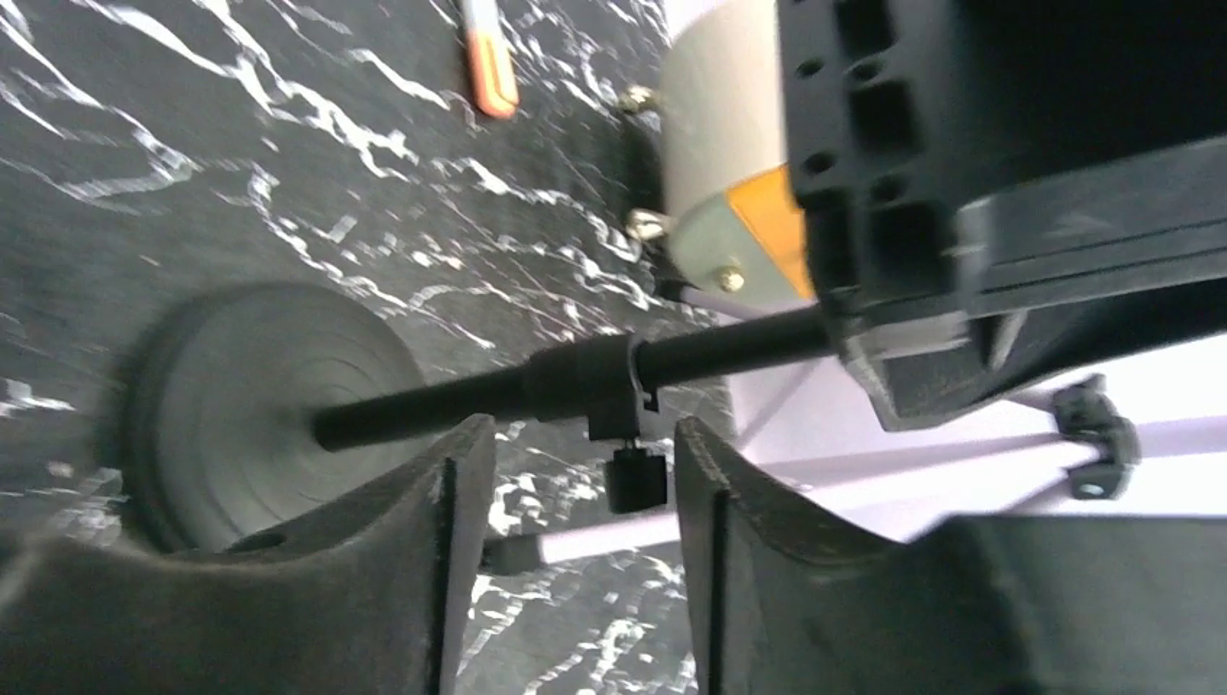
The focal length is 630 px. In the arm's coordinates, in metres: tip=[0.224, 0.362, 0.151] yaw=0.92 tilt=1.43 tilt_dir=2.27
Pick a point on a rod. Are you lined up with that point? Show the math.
Rod: pixel (478, 396)
Where the gripper would land if lowered straight down: (581, 428)
Offset right in the picture ≈ 0.002 m
Offset up in the picture ≈ 0.018 m
Picture right, in the arm's axes = (cos(yaw), sin(yaw)) = (cos(0.92), sin(0.92)) = (0.606, 0.796)
Picture up, in the arm's axes = (-sin(yaw), cos(yaw)) = (-0.796, 0.606)
Move = offset right × picture right + offset up × picture up = 0.002 × (0.606, 0.796) + 0.018 × (-0.796, 0.606) = (-0.013, 0.012) m
New position = tip + move = (0.224, 0.362) + (-0.013, 0.012) = (0.211, 0.374) m
Length of the move = √((-0.013)² + 0.012²) = 0.018 m
Lined up (within 0.02 m)? 0.018 < 0.02, so yes
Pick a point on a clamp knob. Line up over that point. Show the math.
Clamp knob: pixel (634, 478)
Where the gripper would land if lowered straight down: (581, 428)
Offset right in the picture ≈ 0.010 m
Offset up in the picture ≈ -0.011 m
Picture right, in the arm's axes = (cos(yaw), sin(yaw)) = (cos(0.92), sin(0.92)) = (0.606, 0.796)
Picture up, in the arm's axes = (-sin(yaw), cos(yaw)) = (-0.796, 0.606)
Move = offset right × picture right + offset up × picture up = 0.010 × (0.606, 0.796) + (-0.011) × (-0.796, 0.606) = (0.015, 0.001) m
New position = tip + move = (0.224, 0.362) + (0.015, 0.001) = (0.239, 0.363) m
Length of the move = √(0.015² + 0.001²) = 0.015 m
Already lined up (within 0.02 m)? 0.015 < 0.02, so yes
